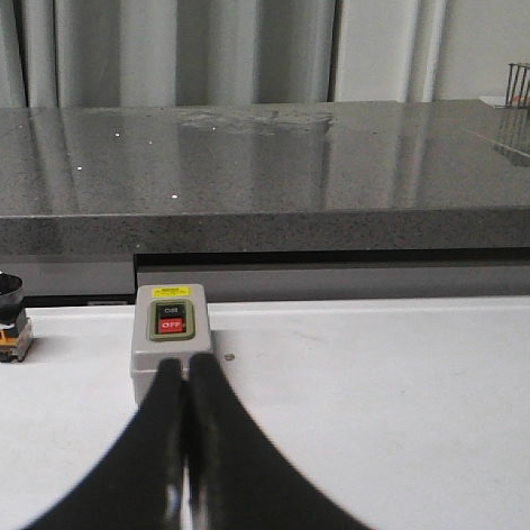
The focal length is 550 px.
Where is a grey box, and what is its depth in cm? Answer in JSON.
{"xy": [173, 340], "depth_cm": 39.0}
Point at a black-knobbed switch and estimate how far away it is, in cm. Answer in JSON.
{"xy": [2, 317], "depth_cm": 43.4}
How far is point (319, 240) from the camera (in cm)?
50.2
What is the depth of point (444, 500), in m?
0.319
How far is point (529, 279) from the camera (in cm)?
53.1
